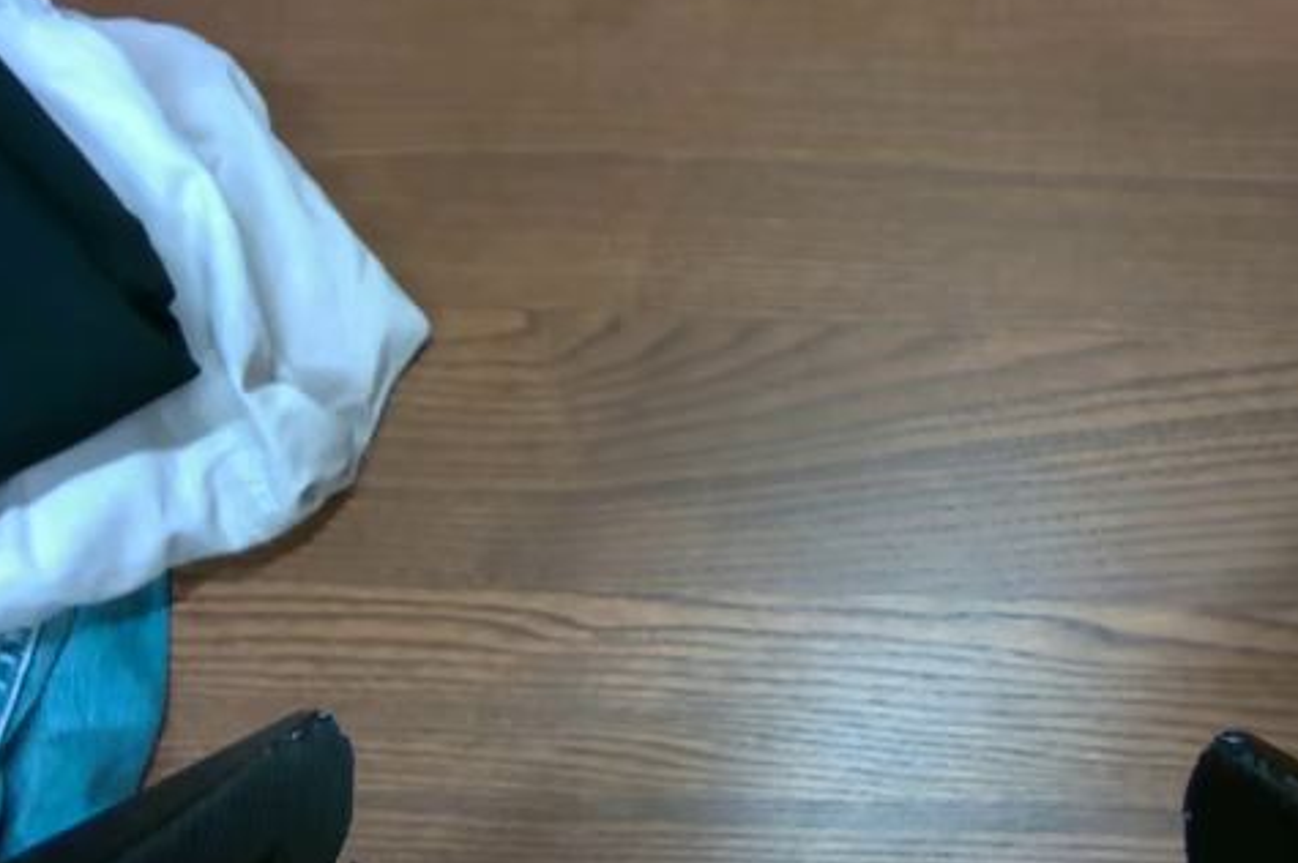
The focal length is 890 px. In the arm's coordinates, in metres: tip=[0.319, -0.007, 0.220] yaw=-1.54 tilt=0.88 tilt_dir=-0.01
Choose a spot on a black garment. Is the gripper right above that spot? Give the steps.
Black garment: at (42, 342)
Where the gripper would land: (731, 822)
Error right in the image ≈ -0.196 m
Error up in the image ≈ 0.117 m
Image right, in the arm's axes = (cos(yaw), sin(yaw)) = (cos(-1.54), sin(-1.54)) = (0.031, -1.000)
Image up, in the arm's axes = (-sin(yaw), cos(yaw)) = (1.000, 0.031)
Move = error right × image right + error up × image up = -0.196 × (0.031, -1.000) + 0.117 × (1.000, 0.031) = (0.111, 0.200) m
Target = tip + move = (0.319, -0.007) + (0.111, 0.200) = (0.430, 0.193) m
Length of the move = √(0.111² + 0.200²) = 0.229 m
Lined up (within 0.02 m)? 0.229 ≥ 0.02, so no
